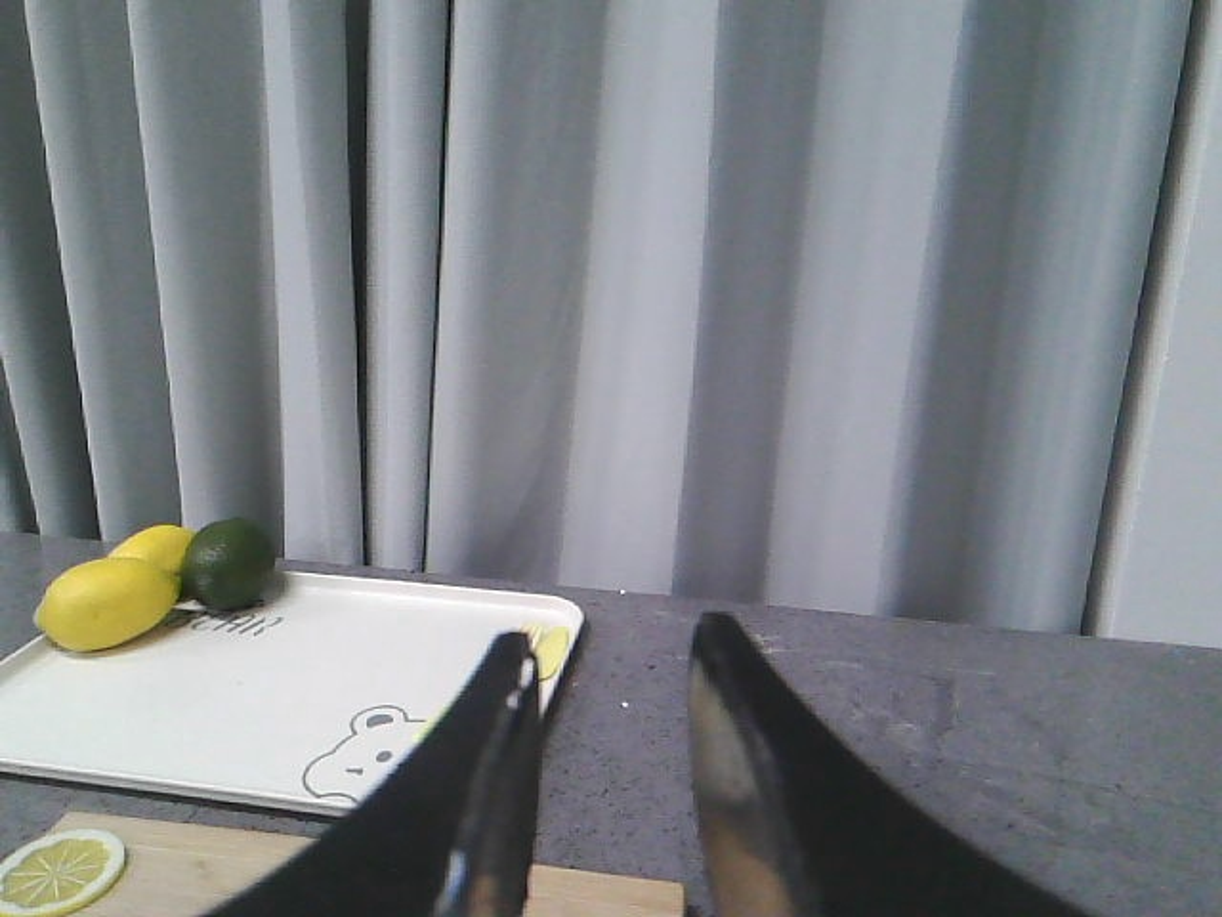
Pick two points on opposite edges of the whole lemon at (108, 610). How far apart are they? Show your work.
Physical span ~ 6.2 cm
Edges: (95, 559), (117, 645)
Span in the image = sqrt((117 - 95)**2 + (645 - 559)**2) = 89 px
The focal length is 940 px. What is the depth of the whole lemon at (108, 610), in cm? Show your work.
Depth = focal length * physical span / span in the image = 940 * 6.2 / 89 = 65.5 cm
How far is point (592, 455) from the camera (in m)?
0.821
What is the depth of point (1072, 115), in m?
0.666
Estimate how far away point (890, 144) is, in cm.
68.4
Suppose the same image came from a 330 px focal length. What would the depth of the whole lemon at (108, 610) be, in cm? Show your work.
Depth = focal length * physical span / span in the image = 330 * 6.2 / 89 = 23.0 cm
